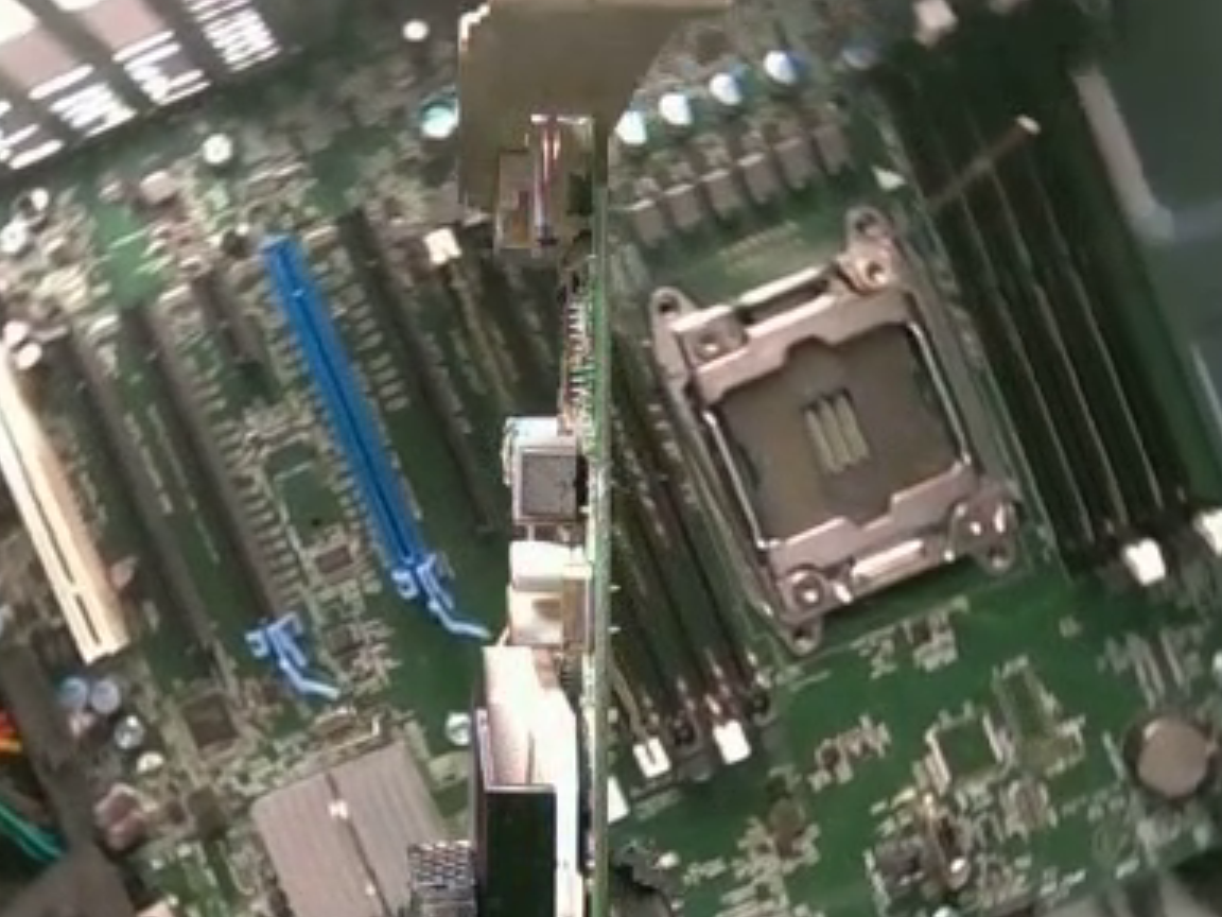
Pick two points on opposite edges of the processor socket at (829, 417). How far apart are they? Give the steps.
True span ≈ 8.4 cm
Endpoints: (776, 285), (897, 583)
Span in pixels = √((897 - 776)² + (583 - 285)²) = 322 px
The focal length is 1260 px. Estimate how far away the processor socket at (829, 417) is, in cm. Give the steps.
Distance = focal length × true span / span in pixels = 1260 × 8.4 / 322 = 32.9 cm
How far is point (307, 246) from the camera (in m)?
0.328
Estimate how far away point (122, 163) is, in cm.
32.8
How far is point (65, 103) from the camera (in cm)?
29.6
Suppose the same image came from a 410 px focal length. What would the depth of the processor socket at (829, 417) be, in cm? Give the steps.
Distance = focal length × true span / span in pixels = 410 × 8.4 / 322 = 10.7 cm
